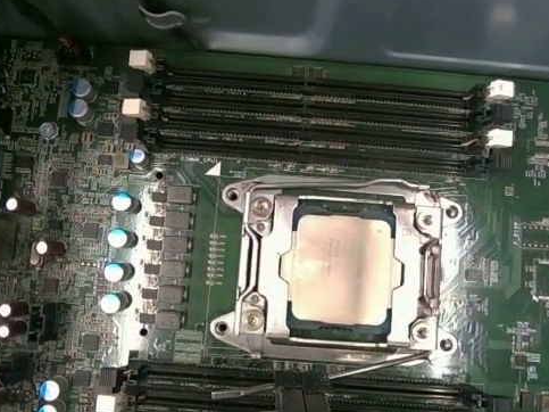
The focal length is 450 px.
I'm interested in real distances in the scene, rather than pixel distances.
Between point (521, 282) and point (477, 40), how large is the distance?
104 millimetres

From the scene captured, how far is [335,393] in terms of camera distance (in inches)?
7.26

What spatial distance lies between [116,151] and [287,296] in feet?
0.319

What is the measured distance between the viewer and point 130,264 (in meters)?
0.191

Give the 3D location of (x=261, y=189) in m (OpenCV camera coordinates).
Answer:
(-0.005, -0.007, 0.196)

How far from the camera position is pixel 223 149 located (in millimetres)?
198

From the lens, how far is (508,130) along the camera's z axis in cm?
19.2

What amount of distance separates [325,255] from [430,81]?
0.092m

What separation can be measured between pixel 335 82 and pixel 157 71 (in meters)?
0.077

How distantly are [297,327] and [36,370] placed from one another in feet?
0.364

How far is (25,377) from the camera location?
0.604 feet

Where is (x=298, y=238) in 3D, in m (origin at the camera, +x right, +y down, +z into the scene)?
(0.010, 0.014, 0.187)

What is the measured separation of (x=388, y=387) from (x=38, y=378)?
0.147 m

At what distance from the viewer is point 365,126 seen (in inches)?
7.86

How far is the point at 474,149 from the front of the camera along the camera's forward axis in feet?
0.631

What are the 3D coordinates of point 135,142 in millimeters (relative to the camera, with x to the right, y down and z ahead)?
(-58, -26, 187)

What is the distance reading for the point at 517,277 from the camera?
0.638 ft

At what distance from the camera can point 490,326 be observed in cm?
19.2
